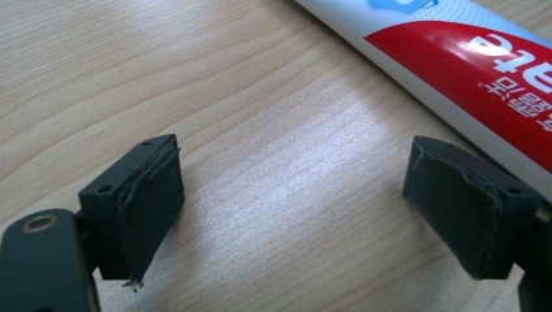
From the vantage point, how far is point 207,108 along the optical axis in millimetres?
119

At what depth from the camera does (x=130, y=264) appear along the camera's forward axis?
2.56 inches

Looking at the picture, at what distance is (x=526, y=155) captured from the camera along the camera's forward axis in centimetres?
9.4

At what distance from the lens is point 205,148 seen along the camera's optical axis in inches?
4.39

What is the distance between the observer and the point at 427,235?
10.0cm

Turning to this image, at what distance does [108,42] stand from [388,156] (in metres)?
0.138

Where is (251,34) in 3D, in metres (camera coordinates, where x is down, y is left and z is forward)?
(-0.059, 0.011, 0.137)

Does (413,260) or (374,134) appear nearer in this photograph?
(413,260)

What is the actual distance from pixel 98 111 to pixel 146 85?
0.073 ft

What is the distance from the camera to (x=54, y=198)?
4.02 inches

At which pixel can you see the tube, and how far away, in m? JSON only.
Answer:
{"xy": [469, 44], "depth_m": 0.100}

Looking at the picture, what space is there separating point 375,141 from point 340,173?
0.021 metres

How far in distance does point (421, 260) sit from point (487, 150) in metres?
0.048

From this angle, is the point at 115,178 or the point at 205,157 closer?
the point at 115,178

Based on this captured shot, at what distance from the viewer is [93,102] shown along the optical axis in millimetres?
120

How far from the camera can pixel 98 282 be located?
0.089 m

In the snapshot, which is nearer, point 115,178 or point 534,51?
point 115,178

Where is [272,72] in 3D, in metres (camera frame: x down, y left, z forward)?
(-0.038, 0.001, 0.128)
